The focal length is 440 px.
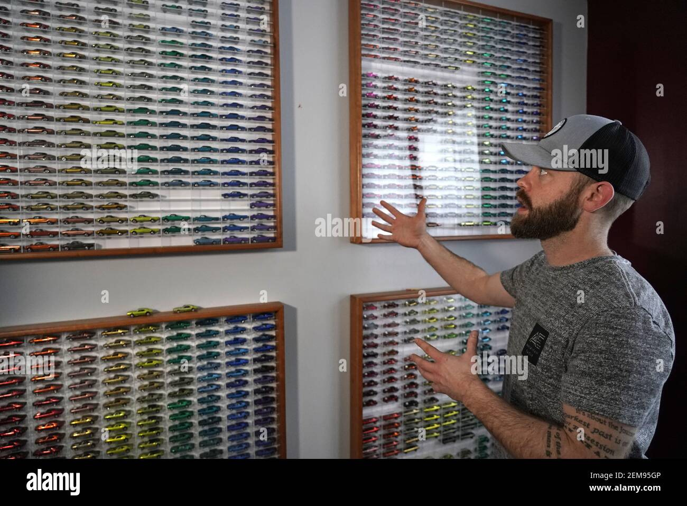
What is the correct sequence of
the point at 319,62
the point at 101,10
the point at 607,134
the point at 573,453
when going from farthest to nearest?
the point at 319,62 → the point at 101,10 → the point at 607,134 → the point at 573,453

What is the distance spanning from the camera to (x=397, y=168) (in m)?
1.70

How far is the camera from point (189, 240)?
146 centimetres

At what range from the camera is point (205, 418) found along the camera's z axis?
1493 millimetres

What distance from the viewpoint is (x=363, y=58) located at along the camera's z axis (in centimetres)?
161

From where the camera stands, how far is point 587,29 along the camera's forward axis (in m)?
2.08

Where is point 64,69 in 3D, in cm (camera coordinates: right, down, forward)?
(-83, -54, 131)

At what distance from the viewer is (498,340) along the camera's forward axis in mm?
1960

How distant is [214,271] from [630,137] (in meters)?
1.28

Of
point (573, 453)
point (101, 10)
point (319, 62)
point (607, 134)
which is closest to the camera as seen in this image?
point (573, 453)

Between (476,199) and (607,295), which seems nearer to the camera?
(607,295)

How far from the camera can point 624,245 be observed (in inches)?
76.2

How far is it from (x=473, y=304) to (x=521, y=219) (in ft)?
2.40

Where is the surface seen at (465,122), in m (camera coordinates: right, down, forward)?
(0.50, -0.53, 1.81)

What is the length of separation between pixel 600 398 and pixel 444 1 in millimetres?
1525

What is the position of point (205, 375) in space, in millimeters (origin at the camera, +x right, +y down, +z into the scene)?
(-464, 412, 1491)

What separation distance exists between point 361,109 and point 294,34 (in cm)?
35

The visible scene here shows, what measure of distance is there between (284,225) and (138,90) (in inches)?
24.8

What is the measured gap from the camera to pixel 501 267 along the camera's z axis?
1.98 m

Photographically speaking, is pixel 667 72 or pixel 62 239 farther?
pixel 667 72

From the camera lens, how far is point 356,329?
1638 millimetres

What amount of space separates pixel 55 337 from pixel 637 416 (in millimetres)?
1519

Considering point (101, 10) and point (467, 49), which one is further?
point (467, 49)
